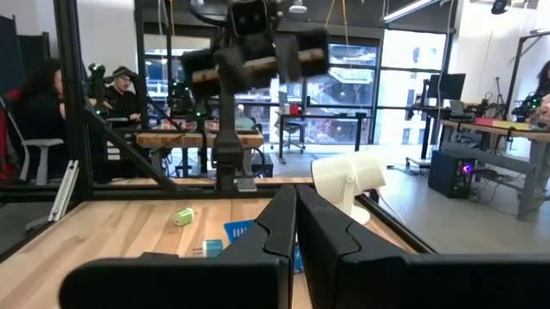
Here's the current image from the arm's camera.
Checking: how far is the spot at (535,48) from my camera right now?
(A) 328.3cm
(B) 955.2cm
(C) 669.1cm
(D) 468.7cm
(A)

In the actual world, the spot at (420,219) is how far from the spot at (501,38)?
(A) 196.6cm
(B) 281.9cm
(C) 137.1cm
(B)

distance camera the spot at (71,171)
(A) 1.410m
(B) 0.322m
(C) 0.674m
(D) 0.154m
(C)

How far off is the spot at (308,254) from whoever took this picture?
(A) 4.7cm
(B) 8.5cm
(B)

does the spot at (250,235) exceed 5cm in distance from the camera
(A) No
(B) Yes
(B)

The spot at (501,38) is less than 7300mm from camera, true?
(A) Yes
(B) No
(A)

